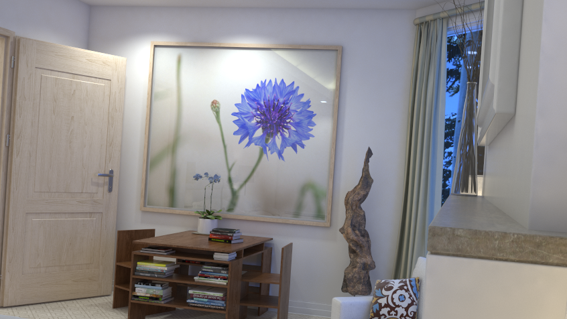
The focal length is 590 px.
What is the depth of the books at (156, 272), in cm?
422.5
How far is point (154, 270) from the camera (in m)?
4.22
